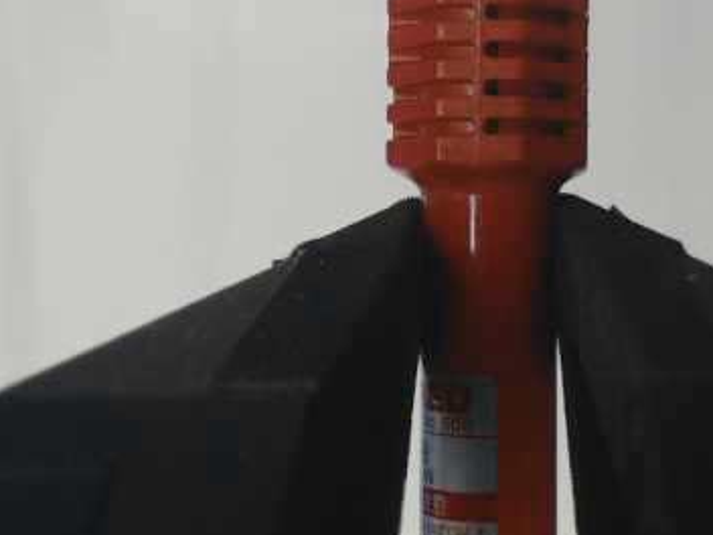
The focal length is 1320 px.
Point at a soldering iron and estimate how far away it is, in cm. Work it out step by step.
Pixel: (483, 282)
Opposite edges: (387, 140), (584, 140)
Size in pixels = 584 - 387 = 197 px
True size: about 2.3 cm
Depth = focal length * true size / size in pixels = 1320 * 2.3 / 197 = 15.4 cm
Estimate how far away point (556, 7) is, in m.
0.153
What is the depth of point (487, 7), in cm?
15.0
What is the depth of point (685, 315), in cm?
10.1
